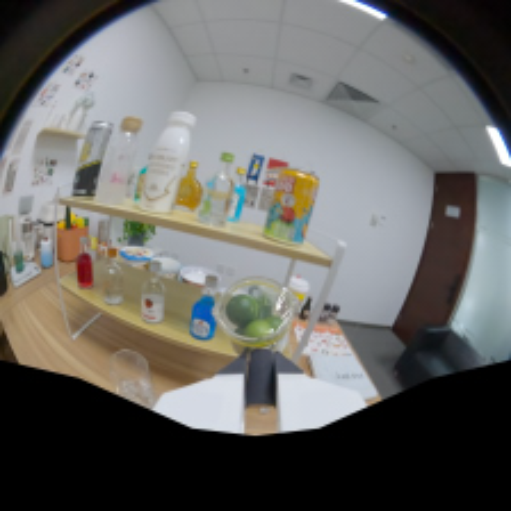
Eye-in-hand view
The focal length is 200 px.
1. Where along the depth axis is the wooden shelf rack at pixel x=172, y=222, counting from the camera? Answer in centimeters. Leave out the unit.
22
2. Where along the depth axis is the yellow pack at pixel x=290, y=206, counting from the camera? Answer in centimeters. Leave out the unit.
23
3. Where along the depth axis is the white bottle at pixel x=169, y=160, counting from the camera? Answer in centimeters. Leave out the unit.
22
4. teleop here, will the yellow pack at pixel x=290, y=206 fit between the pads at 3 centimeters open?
no
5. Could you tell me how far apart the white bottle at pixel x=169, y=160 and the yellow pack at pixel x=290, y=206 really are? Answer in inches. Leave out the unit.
6
